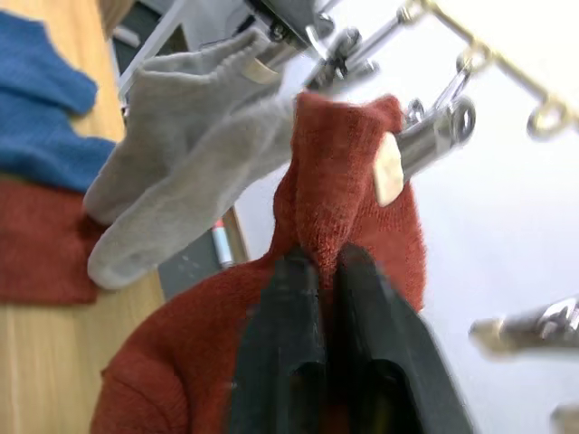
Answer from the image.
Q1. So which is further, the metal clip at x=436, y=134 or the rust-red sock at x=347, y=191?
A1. metal clip

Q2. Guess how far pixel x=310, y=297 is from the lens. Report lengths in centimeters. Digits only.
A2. 6.8

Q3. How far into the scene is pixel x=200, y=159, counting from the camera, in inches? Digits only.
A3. 7.5

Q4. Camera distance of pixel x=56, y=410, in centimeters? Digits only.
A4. 18.8

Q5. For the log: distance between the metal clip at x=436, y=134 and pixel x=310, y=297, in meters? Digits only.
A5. 0.076

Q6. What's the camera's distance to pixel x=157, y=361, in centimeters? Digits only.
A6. 10.3

